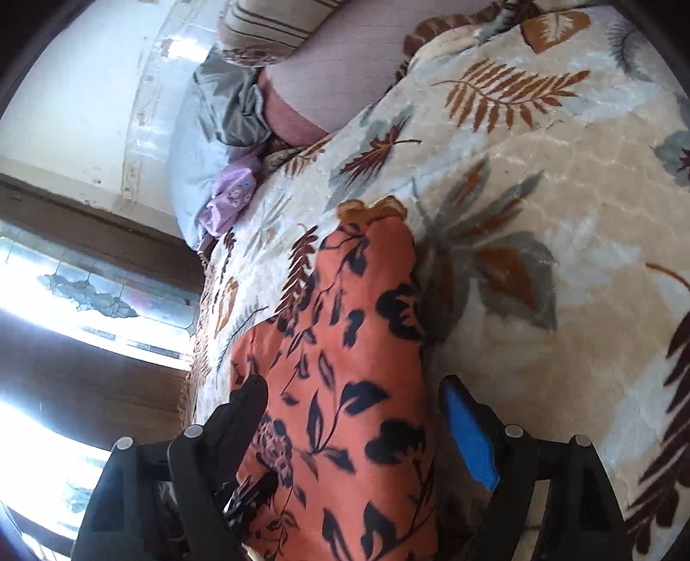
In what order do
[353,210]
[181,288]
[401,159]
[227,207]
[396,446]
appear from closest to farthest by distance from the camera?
1. [396,446]
2. [353,210]
3. [401,159]
4. [227,207]
5. [181,288]

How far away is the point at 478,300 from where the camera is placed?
150 mm

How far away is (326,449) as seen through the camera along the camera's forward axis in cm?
12.7

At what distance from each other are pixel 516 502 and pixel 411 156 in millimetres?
271

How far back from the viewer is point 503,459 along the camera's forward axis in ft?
0.205

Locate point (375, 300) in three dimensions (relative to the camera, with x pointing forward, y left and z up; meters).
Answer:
(0.133, -0.013, 0.002)

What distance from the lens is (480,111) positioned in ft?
0.569

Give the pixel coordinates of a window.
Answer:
(86, 294)

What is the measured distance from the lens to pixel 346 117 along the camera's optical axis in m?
0.394

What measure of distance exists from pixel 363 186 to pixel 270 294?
19.8 centimetres

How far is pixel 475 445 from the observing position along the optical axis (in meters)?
0.075

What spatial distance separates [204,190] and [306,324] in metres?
0.614

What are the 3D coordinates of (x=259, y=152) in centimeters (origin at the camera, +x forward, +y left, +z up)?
(50.2, 20.2, 33.9)

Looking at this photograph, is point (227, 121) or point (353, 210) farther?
point (227, 121)

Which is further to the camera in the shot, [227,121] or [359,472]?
[227,121]

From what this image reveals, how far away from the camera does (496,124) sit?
0.158 m

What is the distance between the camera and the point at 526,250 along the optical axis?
0.434ft

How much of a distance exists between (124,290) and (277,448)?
1.127 metres
